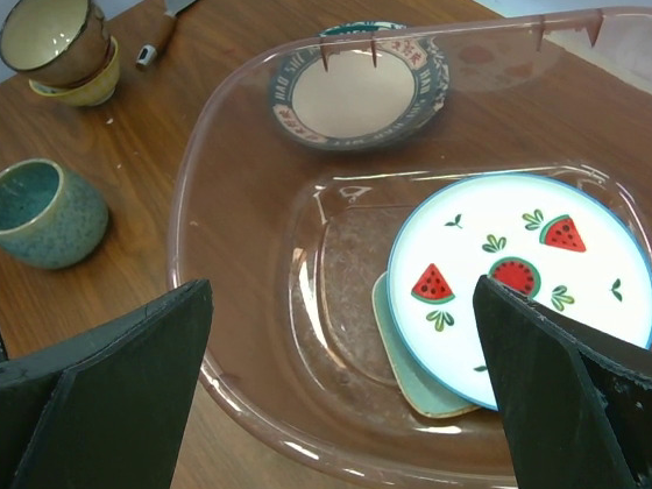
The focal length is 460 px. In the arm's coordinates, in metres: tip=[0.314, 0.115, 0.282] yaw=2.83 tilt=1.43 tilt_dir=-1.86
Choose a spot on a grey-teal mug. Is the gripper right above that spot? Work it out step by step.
Grey-teal mug: pixel (52, 219)
Spot straight below the gripper: (392, 424)
Error right in the picture: about -0.313 m
Error up in the picture: about 0.177 m
Picture right, in the arm's axes = (cos(yaw), sin(yaw)) = (cos(2.83), sin(2.83)) = (-0.952, 0.307)
Picture up, in the arm's axes = (-sin(yaw), cos(yaw)) = (-0.307, -0.952)
Move = error right * picture right + error up * picture up = -0.313 * (-0.952, 0.307) + 0.177 * (-0.307, -0.952) = (0.244, -0.265) m
Target = tip + move = (0.314, 0.115) + (0.244, -0.265) = (0.558, -0.150) m
Length of the move = sqrt(0.244^2 + (-0.265)^2) = 0.360 m
Lined up (within 0.02 m)? 0.360 >= 0.02, so no
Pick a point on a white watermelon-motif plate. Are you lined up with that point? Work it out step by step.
White watermelon-motif plate: pixel (529, 231)
Spot straight below the gripper: (392, 424)
Error right in the picture: about 0.129 m
Error up in the picture: about 0.147 m
Picture right, in the arm's axes = (cos(yaw), sin(yaw)) = (cos(2.83), sin(2.83)) = (-0.952, 0.307)
Picture up, in the arm's axes = (-sin(yaw), cos(yaw)) = (-0.307, -0.952)
Move = error right * picture right + error up * picture up = 0.129 * (-0.952, 0.307) + 0.147 * (-0.307, -0.952) = (-0.168, -0.100) m
Target = tip + move = (0.314, 0.115) + (-0.168, -0.100) = (0.146, 0.015) m
Length of the move = sqrt((-0.168)^2 + (-0.100)^2) = 0.196 m
Lined up (within 0.02 m)? 0.196 >= 0.02, so no
